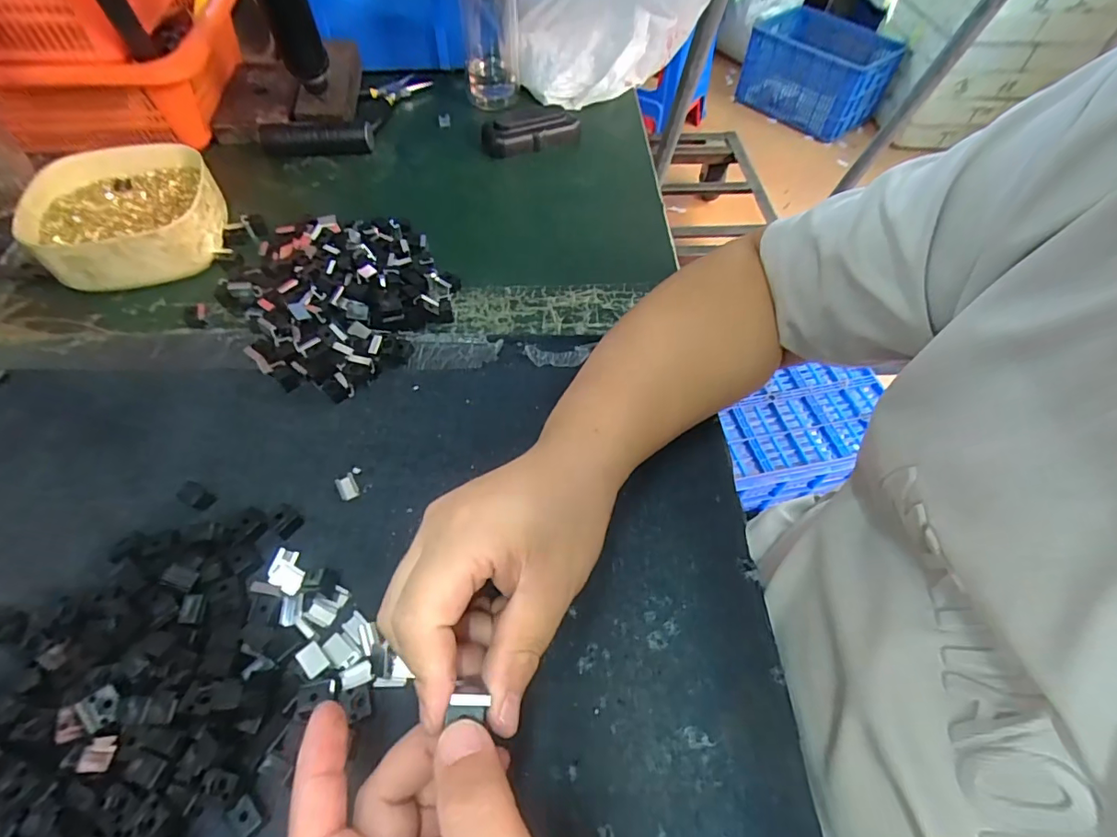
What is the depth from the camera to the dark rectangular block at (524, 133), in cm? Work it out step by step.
Edge pixels: (480, 143), (580, 122)
True size across the line of sight ≈ 11.0 cm
Size in pixels = √((580 - 480)² + (143 - 122)²) = 102 px
Focal length ≈ 520 px
Depth = focal length · true size / size in pixels = 520 · 11.0 / 102 = 56.1 cm
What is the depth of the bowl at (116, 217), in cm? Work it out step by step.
Edge pixels: (12, 232), (227, 206)
True size across the line of sight ≈ 19.2 cm
Size in pixels = √((227 - 12)² + (232 - 206)²) = 217 px
Depth = focal length · true size / size in pixels = 520 · 19.2 / 217 = 46.0 cm
